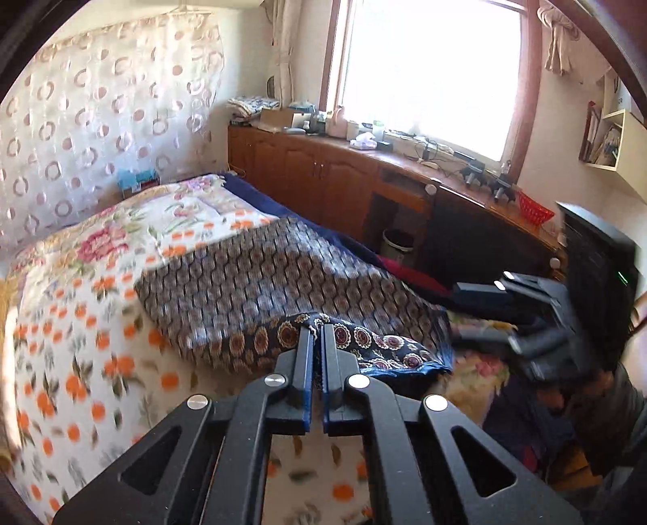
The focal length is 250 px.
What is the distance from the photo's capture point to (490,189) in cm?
104.8

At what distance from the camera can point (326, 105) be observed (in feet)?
5.300

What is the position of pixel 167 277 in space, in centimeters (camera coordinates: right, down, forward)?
(-19.5, 0.8, 28.2)

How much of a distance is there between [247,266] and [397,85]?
1673mm

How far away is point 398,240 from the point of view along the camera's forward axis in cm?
153.0

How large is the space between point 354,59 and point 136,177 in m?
1.844

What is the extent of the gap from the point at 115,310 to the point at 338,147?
135.5cm

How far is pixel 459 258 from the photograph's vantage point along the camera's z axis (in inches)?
27.51

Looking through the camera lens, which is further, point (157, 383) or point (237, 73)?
point (237, 73)

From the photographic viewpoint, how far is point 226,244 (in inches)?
13.21

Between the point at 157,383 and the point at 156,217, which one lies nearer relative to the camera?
the point at 157,383

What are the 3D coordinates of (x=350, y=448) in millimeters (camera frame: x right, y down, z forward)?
(29, 155, 176)

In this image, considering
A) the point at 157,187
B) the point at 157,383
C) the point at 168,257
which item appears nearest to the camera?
the point at 157,383

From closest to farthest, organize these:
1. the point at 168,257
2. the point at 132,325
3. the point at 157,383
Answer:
the point at 157,383
the point at 132,325
the point at 168,257

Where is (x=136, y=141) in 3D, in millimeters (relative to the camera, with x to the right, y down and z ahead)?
(-1370, -979, 1317)

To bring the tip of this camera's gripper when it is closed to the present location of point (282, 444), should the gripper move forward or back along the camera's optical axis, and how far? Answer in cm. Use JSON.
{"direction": "forward", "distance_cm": 4.4}

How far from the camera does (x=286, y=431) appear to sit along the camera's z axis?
0.065 meters

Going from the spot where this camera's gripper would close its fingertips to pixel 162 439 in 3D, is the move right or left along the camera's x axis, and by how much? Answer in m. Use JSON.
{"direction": "left", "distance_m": 0.042}

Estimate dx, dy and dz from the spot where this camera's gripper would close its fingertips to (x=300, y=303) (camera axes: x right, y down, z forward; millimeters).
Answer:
(-19, 2, 152)

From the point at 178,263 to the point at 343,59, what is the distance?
1.926m

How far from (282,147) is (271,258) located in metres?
1.494

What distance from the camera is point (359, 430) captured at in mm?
65

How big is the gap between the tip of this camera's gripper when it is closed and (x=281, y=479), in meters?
0.139

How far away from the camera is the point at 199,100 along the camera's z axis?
1.476 metres

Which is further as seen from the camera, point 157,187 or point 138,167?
point 138,167

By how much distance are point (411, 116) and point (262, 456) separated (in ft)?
5.827

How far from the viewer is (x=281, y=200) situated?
70.14 inches
